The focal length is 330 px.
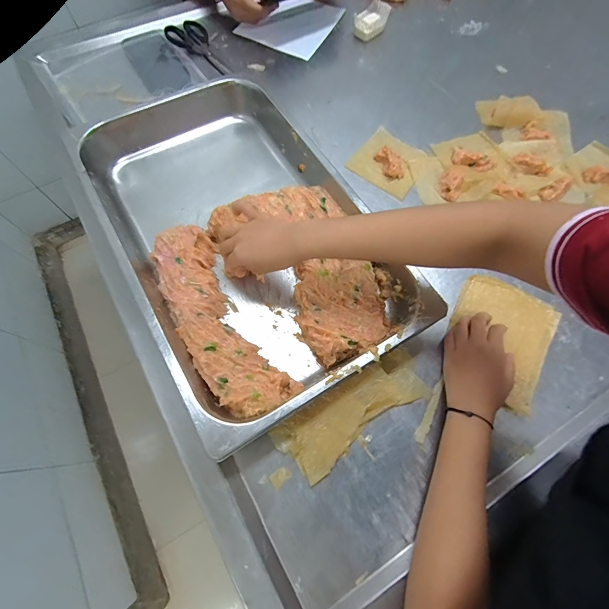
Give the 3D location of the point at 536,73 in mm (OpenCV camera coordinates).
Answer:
(477, -475, 681)

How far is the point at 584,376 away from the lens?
0.443 m

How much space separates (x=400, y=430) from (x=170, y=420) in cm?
28.2

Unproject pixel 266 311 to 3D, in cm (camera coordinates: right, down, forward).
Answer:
(-5.4, 0.9, 46.7)

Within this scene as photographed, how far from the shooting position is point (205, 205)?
0.564 meters

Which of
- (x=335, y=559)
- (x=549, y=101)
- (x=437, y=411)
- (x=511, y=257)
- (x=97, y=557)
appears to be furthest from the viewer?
(x=97, y=557)

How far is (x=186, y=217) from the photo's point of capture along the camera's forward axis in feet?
1.840

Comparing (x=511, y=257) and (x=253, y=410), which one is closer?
(x=511, y=257)

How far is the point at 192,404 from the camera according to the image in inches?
13.95

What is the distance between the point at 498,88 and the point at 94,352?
147.7 cm

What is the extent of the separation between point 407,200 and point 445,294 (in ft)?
0.580

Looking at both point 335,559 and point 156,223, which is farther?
point 156,223

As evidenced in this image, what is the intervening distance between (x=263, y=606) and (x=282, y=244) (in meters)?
0.380

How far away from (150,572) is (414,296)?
119.8cm

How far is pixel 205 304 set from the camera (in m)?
0.439

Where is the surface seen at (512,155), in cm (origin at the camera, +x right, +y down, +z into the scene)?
(36.2, -26.0, 57.6)

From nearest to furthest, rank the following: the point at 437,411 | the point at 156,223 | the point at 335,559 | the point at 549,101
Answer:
the point at 335,559 → the point at 437,411 → the point at 156,223 → the point at 549,101

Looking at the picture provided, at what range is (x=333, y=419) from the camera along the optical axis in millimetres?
398

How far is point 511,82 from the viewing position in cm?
66.9

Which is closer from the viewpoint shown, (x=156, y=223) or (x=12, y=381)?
(x=156, y=223)

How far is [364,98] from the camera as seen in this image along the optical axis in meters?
0.638

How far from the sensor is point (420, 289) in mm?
419

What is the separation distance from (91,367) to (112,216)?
3.303ft
